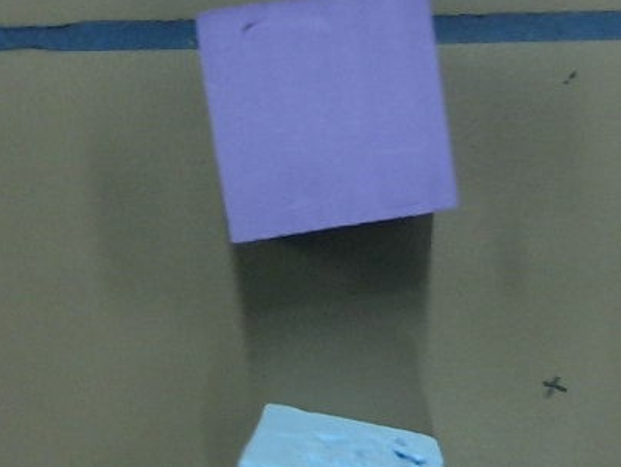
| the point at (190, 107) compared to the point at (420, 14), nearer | the point at (420, 14) |
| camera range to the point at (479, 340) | 9.6 in |
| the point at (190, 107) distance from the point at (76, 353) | 3.6 in |
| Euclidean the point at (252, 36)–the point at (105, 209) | 3.7 in |
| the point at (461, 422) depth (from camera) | 9.6 in |
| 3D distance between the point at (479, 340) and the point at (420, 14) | 4.6 in |
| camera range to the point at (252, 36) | 7.2 in |
